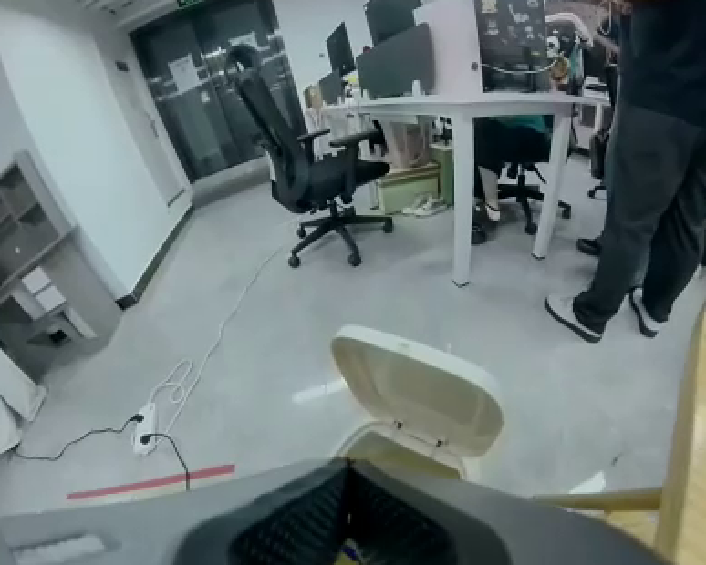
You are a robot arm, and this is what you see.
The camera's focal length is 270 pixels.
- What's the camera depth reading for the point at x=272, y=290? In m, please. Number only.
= 1.48
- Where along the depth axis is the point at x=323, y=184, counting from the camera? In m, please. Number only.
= 1.31
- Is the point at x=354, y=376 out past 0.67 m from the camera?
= No
